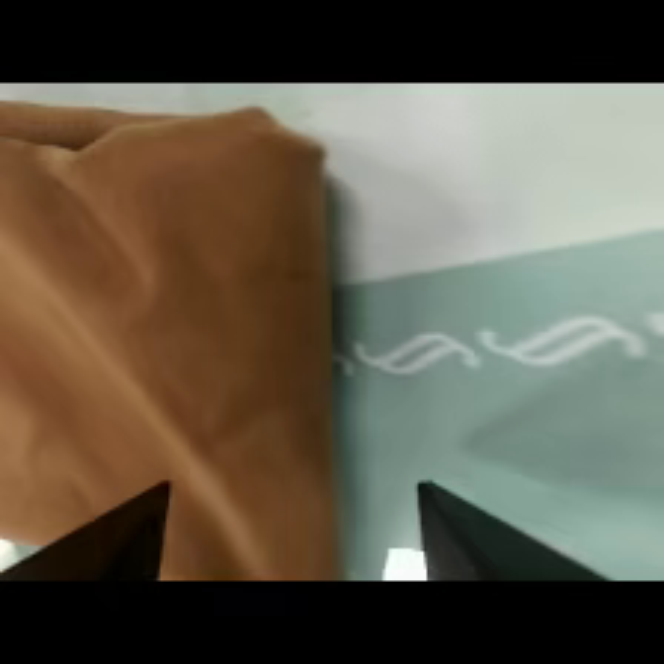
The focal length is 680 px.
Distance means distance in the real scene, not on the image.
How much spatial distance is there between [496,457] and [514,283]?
0.145 ft

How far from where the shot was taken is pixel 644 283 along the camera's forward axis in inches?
5.22

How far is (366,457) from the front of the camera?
7.59 inches

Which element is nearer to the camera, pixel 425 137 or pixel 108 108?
pixel 425 137

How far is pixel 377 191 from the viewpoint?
0.160 meters

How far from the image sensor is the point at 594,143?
130mm

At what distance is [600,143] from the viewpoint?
130mm

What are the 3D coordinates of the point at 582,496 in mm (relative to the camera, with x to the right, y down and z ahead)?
(67, 29, 154)

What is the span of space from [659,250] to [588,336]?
21 mm

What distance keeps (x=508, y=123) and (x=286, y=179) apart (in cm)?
5.4

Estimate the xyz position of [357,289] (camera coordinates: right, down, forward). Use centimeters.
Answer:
(1.8, -2.0, 17.4)

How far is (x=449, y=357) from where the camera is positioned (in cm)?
16.4

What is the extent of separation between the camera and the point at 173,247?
173 millimetres

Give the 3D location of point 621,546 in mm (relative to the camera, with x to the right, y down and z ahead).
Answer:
(74, 40, 152)

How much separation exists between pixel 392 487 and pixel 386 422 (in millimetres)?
21

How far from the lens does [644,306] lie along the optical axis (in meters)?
0.134

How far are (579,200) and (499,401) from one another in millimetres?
49

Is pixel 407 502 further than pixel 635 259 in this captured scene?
Yes

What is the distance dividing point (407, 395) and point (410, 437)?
0.48 inches

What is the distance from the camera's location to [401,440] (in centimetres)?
18.2
